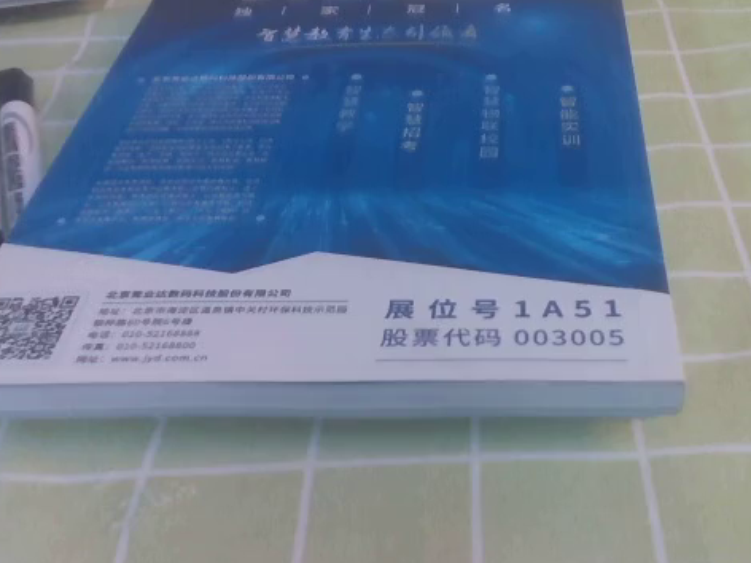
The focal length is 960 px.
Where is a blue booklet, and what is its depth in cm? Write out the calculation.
Position in the image: (349, 188)
Endpoints: (45, 180), (649, 180)
Size in the image = 649 - 45 = 604 px
Actual size ≈ 20.5 cm
Depth = focal length × actual size / size in the image = 960 × 20.5 / 604 = 32.6 cm
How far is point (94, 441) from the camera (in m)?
0.28
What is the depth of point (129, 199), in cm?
32.2
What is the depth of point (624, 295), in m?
0.28
